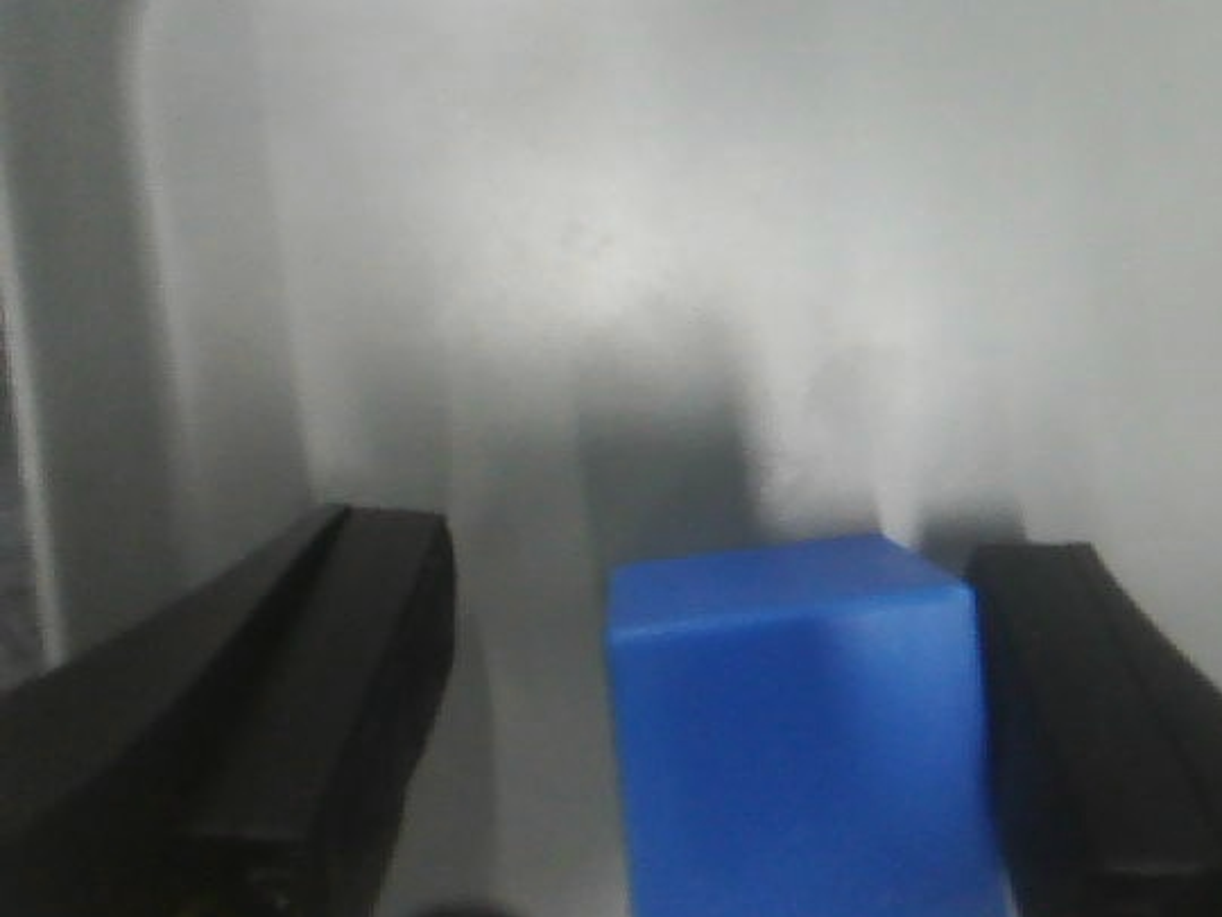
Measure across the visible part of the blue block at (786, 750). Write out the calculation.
Actual size ≈ 3.3 cm
Opposite edges: (621, 766), (984, 732)
Size in the image = sqrt((984 - 621)^2 + (766 - 732)^2) = 365 px
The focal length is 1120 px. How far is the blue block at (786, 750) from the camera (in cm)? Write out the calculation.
Depth = focal length * actual size / size in the image = 1120 * 3.3 / 365 = 10.1 cm
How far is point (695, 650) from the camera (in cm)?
10.2
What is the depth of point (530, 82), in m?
0.137
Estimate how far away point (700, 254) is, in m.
0.139
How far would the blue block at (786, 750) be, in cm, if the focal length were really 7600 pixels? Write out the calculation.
Depth = focal length * actual size / size in the image = 7600 * 3.3 / 365 = 68.7 cm
